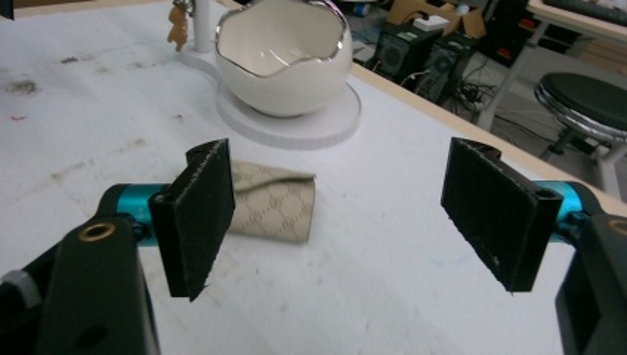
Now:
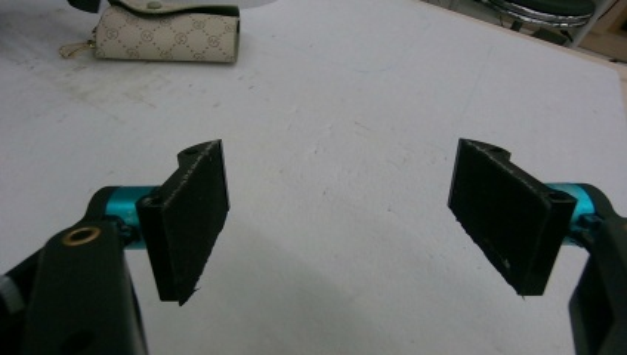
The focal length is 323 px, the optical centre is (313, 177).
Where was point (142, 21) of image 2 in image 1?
hidden
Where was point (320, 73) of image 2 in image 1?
[392, 263]
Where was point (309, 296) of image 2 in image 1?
out of view
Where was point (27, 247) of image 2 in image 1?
out of view
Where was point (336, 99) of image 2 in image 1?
[409, 312]
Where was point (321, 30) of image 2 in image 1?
[394, 191]
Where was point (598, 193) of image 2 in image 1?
on the gripper
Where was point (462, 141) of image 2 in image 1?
on the gripper
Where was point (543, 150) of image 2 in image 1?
out of view
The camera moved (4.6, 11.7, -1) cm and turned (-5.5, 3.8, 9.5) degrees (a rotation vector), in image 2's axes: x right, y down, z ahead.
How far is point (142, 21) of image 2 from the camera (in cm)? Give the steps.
Same point in image 1: hidden, so can't triangulate
Depth by eye ≈ 23.6 cm
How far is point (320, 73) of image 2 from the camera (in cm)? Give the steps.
Same point in image 1: (392, 263)
Lens distortion: small
With the camera's turn undone = (392, 263) rotated by (5.5, -3.8, -9.5) degrees = (379, 218)
Parallax in y = 218 - 73 = 145 px
Pixels from centre = 218 - 177 = 41 px
Depth = (focal length · move down - pixels from centre · move ahead) / parallax = (323 · 11.7 - 41 · (-1)) / 145 = (3779.1 - (-41)) / 145 = 3820.1 / 145 = 26.3 cm
